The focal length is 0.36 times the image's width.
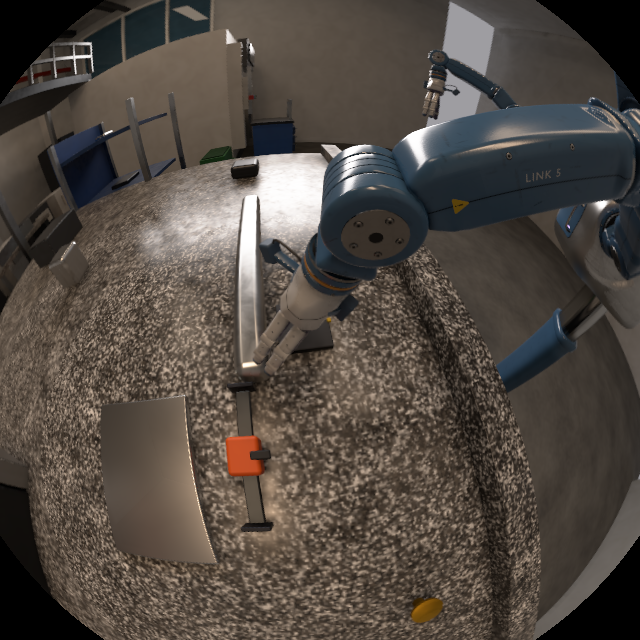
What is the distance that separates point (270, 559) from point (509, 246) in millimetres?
3883

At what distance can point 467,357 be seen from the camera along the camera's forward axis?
0.367 meters

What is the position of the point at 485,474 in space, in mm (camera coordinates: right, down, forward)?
(288, 269, 267)

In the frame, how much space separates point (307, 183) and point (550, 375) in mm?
2445

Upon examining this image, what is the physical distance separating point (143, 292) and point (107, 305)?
5.28 inches

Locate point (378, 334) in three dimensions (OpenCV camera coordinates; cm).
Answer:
(11.8, 2.9, 45.7)

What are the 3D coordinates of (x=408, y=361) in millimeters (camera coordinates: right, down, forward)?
(172, 81, 425)

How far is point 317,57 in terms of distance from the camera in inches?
105.63

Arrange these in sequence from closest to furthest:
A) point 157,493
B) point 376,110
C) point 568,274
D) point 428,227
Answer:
point 428,227 < point 157,493 < point 568,274 < point 376,110

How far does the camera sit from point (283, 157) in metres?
1.112

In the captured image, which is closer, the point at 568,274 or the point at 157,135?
the point at 157,135

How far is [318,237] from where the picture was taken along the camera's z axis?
0.186 meters

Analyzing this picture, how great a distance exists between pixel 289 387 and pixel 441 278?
1.339ft

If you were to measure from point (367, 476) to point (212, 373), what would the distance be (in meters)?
0.320

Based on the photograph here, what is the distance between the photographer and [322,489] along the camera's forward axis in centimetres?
28.9

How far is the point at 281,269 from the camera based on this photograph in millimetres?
547

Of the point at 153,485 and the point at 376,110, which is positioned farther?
the point at 376,110

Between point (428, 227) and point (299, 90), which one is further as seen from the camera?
point (299, 90)

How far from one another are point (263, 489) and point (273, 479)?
0.024 meters

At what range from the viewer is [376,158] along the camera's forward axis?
119 mm

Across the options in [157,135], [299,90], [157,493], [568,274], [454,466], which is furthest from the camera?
[299,90]

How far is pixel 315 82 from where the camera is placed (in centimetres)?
323.6

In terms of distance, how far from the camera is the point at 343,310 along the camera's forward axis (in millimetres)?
240
